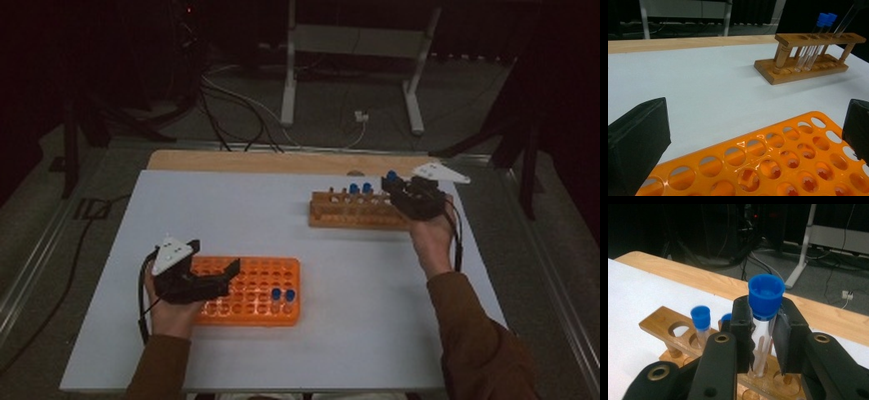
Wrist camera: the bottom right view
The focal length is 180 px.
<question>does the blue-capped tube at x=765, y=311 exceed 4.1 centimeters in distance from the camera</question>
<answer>yes</answer>
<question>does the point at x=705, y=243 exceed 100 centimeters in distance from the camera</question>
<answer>yes</answer>
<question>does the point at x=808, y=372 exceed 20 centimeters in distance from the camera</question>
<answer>no</answer>
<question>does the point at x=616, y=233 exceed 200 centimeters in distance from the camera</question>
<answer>no</answer>
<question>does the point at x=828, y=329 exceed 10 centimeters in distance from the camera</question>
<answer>yes</answer>
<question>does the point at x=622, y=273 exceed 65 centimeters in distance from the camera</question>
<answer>no</answer>
